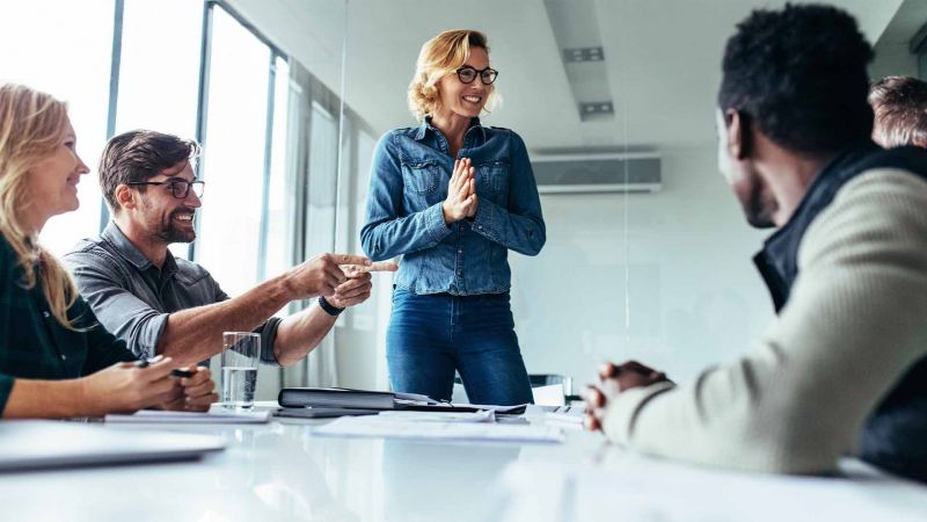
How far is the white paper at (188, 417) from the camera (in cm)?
118.3
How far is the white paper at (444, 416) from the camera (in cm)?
128.2
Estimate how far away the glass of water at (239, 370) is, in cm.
145.9
